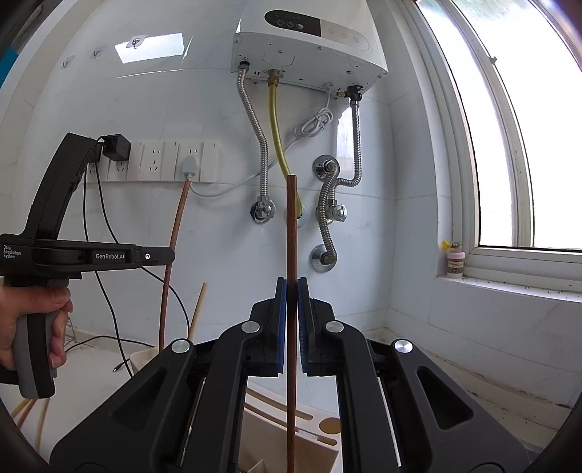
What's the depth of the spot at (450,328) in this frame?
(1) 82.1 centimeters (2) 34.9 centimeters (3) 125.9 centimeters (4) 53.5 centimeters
2
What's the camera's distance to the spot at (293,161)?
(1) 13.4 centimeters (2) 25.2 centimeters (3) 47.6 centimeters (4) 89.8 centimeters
3
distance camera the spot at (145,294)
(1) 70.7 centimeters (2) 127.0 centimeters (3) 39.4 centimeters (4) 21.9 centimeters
3
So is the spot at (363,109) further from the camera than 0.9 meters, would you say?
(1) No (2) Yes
1
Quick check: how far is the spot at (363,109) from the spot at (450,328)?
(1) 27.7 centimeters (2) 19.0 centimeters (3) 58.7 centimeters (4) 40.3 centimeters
3
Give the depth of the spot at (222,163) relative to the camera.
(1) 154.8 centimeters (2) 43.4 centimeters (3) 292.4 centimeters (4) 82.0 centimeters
2
